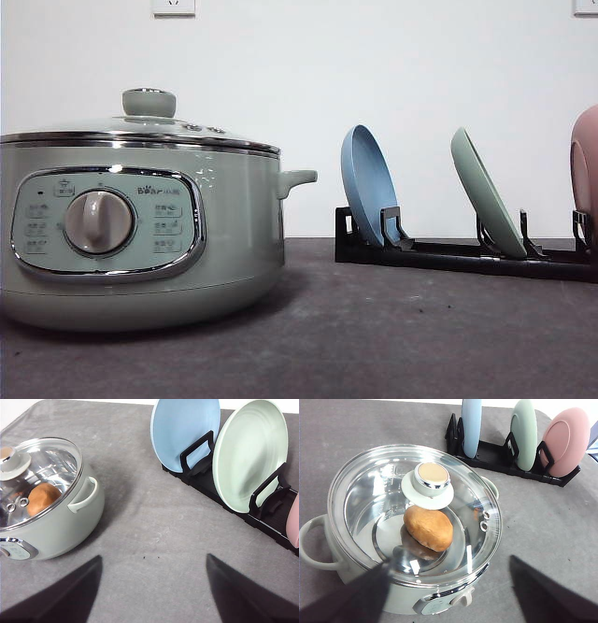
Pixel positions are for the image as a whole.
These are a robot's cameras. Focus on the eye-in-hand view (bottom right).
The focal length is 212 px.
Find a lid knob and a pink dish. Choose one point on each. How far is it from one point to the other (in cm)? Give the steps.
Lid knob: at (432, 478), depth ≈ 25.9 cm
Pink dish: at (565, 441), depth ≈ 59.1 cm
Gap in the image plane ≈ 36.7 cm
Depth gap = 59.1 - 25.9 = 33.2 cm
Total distance = sqrt(gap in the image plane^2 + depth gap^2) = sqrt(36.7^2 + 33.2^2) = 49.5 cm
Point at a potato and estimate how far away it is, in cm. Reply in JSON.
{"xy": [429, 528], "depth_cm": 33.5}
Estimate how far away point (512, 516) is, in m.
0.555
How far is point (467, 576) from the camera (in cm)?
26.3
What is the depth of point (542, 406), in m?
1.044
